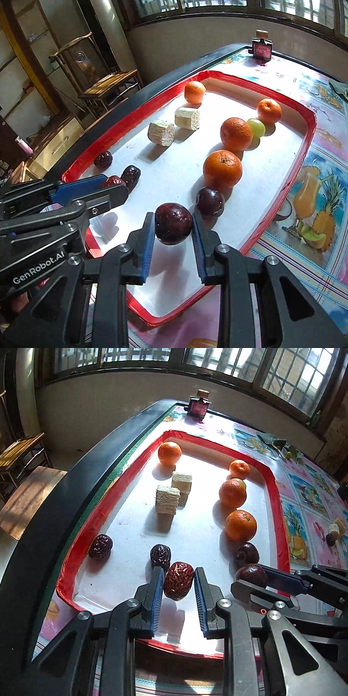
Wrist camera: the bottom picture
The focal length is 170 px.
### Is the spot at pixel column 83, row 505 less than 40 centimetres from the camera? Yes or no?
Yes.

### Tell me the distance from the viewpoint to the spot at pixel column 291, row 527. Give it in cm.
22.3 centimetres.

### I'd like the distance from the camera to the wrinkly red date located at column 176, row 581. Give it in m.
0.112 metres.

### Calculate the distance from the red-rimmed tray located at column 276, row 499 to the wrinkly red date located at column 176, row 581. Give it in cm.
20.4 centimetres.

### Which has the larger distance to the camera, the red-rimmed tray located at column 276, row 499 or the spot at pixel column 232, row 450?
The spot at pixel column 232, row 450.

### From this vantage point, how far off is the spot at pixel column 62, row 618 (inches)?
4.1 inches.

